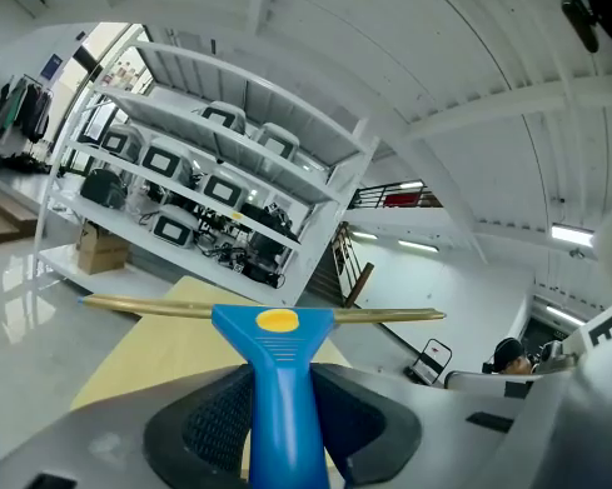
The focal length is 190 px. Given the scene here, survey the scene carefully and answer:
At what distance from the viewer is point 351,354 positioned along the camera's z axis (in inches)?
96.13

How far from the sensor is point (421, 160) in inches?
82.63

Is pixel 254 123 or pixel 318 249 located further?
pixel 254 123

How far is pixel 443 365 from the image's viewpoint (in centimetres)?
239.3

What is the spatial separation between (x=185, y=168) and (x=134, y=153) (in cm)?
45.5

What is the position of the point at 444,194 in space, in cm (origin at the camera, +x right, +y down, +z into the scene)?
(188.9, -72.2, 235.2)

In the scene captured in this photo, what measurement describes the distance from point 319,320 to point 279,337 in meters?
0.033

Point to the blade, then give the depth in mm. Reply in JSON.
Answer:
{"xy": [187, 310], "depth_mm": 116}

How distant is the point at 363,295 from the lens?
571.5 cm

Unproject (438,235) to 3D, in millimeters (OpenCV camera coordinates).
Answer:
(3047, -276, 4039)

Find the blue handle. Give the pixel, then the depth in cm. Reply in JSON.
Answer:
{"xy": [282, 418], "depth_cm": 6.2}

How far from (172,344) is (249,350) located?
28.9 centimetres

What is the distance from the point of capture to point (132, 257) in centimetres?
139.8

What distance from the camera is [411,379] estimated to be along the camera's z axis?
2563 millimetres

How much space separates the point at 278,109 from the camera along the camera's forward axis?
1260 mm

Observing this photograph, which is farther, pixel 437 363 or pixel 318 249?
pixel 437 363

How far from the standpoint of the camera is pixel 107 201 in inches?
38.12

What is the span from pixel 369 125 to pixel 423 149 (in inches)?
31.95

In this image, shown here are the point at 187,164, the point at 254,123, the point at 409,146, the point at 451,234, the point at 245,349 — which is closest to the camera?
the point at 245,349
